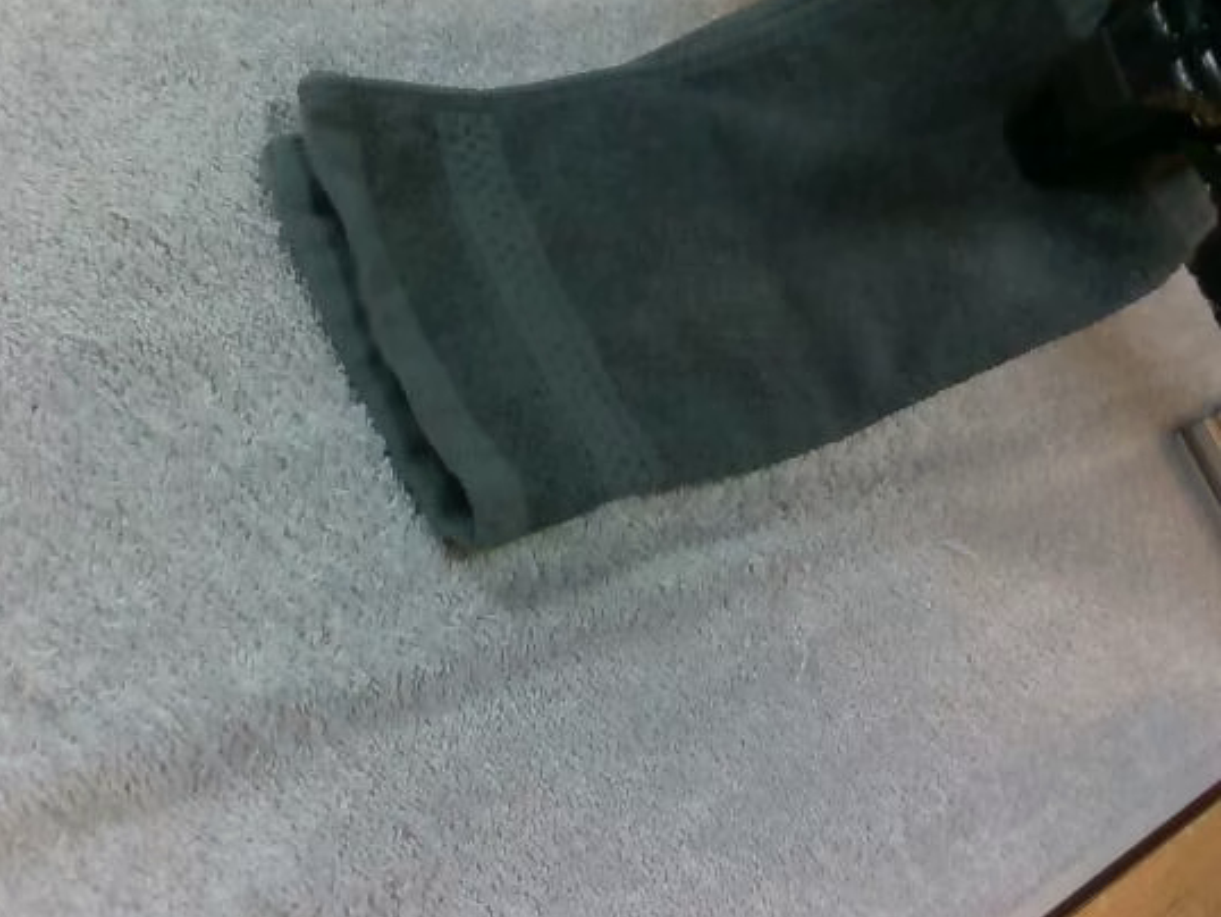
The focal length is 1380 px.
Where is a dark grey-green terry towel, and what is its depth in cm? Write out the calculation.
Pixel: (663, 271)
Edge pixels: (692, 34), (812, 446)
Apparent size = sqrt((812 - 692)^2 + (446 - 34)^2) = 429 px
Real size ≈ 13.0 cm
Distance from the camera = focal length * real size / apparent size = 1380 * 13.0 / 429 = 41.8 cm
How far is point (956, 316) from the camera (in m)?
0.44
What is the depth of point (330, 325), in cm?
32.8
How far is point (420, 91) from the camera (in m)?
0.36
